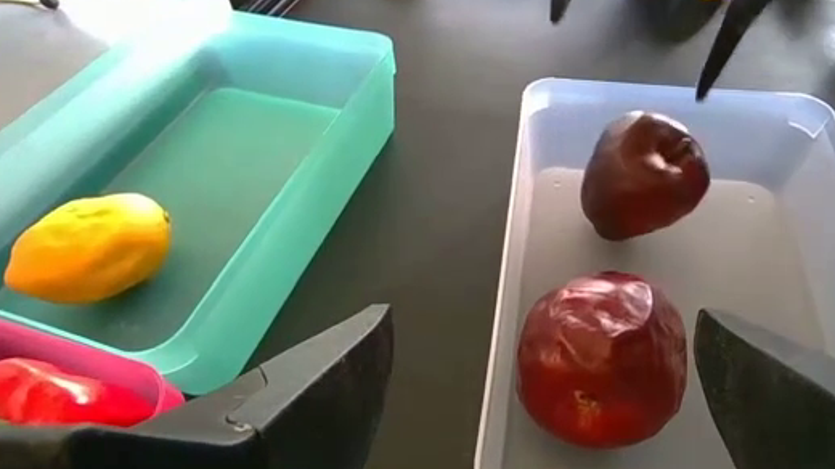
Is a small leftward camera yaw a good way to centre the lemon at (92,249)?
yes
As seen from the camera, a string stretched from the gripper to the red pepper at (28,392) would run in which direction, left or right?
left
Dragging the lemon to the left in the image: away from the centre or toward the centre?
away from the centre
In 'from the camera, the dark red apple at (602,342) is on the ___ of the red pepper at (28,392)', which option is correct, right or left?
right
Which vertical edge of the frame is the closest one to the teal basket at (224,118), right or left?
left
